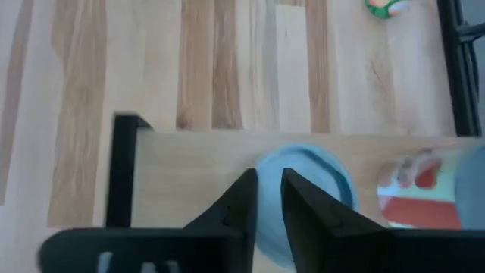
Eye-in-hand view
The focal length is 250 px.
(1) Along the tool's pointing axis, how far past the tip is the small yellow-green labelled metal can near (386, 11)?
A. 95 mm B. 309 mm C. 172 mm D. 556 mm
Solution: B
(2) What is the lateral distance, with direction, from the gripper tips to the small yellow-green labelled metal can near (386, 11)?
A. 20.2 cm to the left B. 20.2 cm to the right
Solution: B
